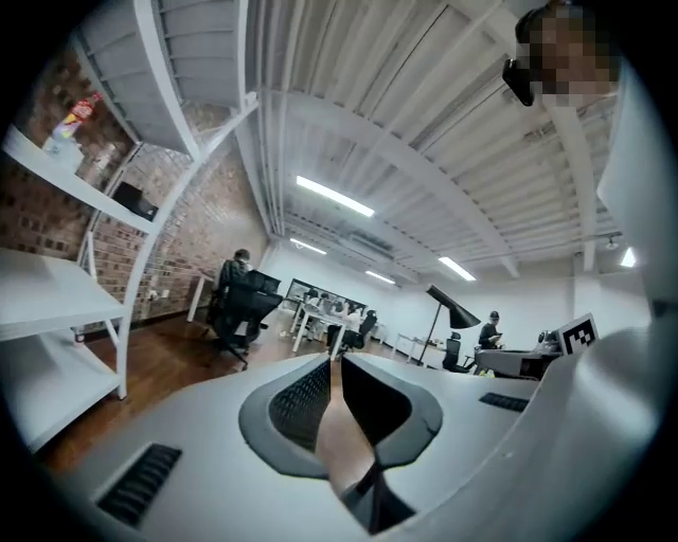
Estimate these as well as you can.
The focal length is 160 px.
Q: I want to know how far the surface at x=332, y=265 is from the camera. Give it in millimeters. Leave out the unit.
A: 5897
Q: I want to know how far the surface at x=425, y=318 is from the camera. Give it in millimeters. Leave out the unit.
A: 5108
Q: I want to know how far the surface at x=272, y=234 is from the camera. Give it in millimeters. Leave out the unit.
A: 5392
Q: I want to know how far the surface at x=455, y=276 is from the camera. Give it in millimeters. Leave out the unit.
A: 4251
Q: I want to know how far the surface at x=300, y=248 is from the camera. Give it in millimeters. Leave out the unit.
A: 5631
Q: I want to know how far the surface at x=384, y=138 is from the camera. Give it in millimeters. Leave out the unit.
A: 1526
